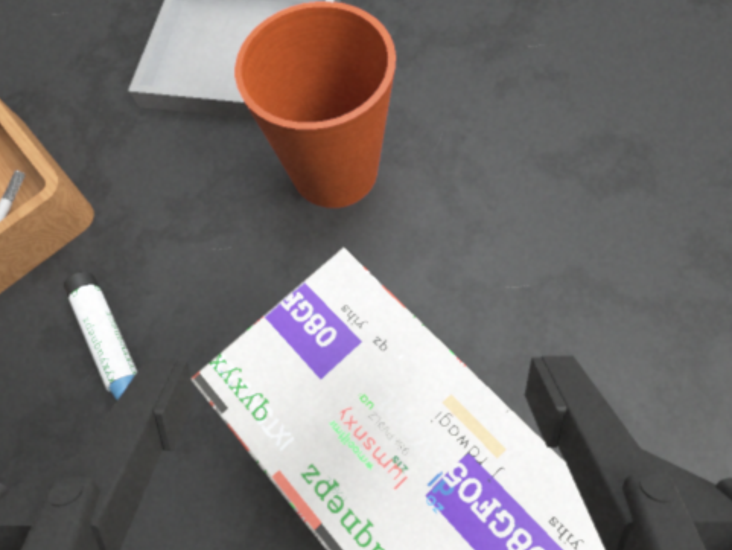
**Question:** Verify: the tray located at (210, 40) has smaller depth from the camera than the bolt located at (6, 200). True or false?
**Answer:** false

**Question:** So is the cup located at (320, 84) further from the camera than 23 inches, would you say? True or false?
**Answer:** false

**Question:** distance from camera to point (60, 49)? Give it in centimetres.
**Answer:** about 35.2 centimetres

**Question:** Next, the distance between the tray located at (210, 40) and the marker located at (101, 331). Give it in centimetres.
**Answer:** about 20.1 centimetres

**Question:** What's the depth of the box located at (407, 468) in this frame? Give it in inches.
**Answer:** about 6.0 inches

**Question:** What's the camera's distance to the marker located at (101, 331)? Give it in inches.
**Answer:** about 10.2 inches

